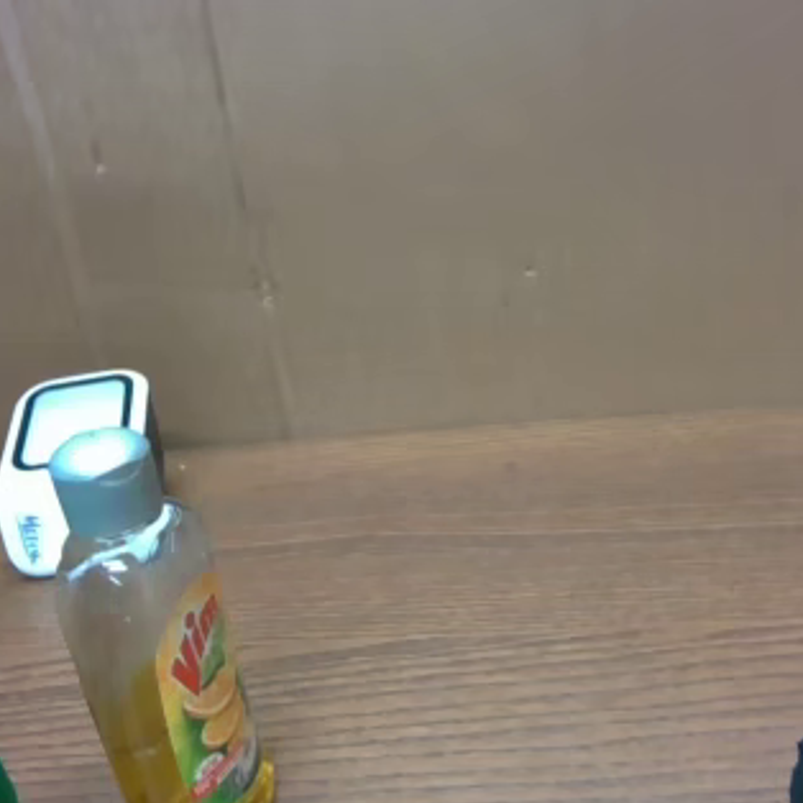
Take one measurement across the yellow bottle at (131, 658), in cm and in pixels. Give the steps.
Physical span ≈ 5.0 cm
Endpoints: (78, 674), (225, 632)
Apparent span = sqrt((225 - 78)^2 + (674 - 632)^2) = 153 px
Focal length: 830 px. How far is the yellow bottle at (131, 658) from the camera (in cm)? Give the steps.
Depth = focal length * physical span / apparent span = 830 * 5.0 / 153 = 27.1 cm
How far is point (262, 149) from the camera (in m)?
0.56
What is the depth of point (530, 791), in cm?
31.9
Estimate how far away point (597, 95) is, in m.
0.53
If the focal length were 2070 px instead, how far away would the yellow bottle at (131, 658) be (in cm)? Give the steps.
Depth = focal length * physical span / apparent span = 2070 * 5.0 / 153 = 67.6 cm
